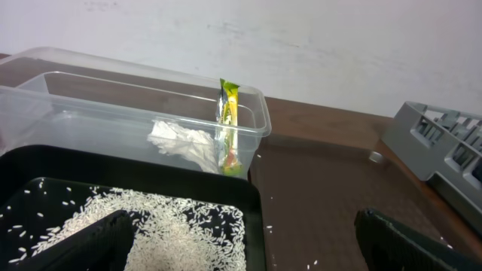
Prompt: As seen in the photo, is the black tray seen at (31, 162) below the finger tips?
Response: No.

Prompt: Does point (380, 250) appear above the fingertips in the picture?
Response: No.

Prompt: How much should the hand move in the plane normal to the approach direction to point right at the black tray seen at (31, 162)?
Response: Move the gripper 23 cm left and 7 cm down.

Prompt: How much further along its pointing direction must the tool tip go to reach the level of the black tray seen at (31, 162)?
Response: 15 cm or so.

